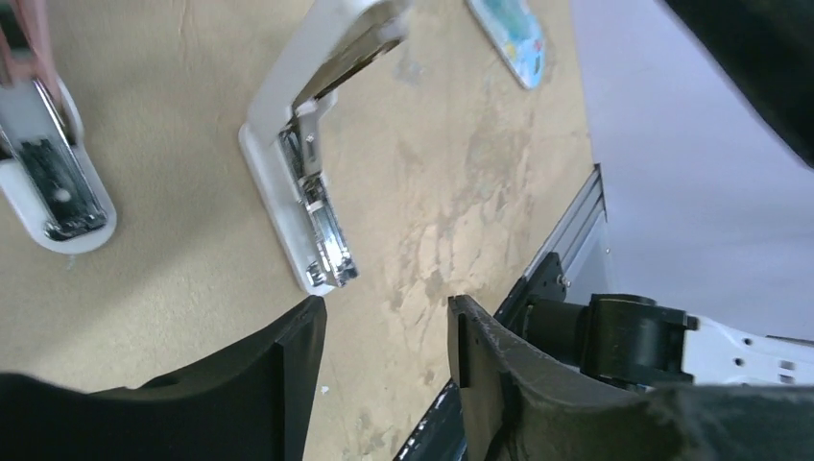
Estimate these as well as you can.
Q: How much lateral travel brings the tool tip in line with the colourful card at pixel (509, 29)? I need it in inches.
A: right 4.0
Q: Along the gripper's pointing direction, how far is the fingertip plane from the colourful card at pixel (509, 29)? I need it in inches. Digits only.
A: 13.3
